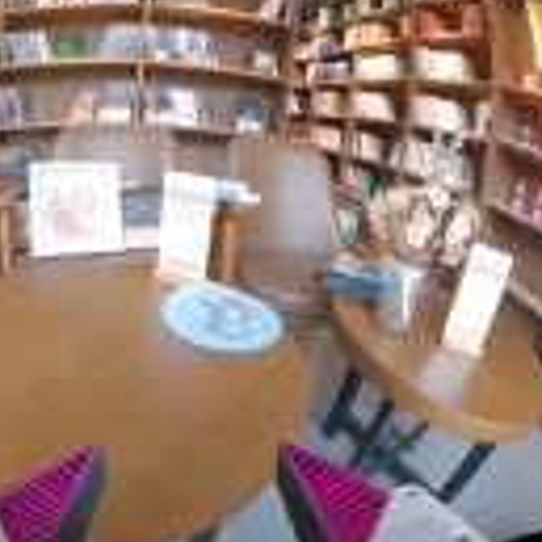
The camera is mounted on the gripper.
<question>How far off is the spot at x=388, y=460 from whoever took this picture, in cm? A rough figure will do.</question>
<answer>About 94cm</answer>
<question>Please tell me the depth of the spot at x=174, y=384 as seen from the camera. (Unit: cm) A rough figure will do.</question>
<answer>About 43cm</answer>
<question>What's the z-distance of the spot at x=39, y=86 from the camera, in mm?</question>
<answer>About 1736mm</answer>
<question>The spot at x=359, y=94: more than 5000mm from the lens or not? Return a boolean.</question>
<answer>False</answer>
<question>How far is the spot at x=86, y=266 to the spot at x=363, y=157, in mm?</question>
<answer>About 2828mm</answer>
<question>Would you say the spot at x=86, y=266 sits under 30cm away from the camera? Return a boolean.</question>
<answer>False</answer>
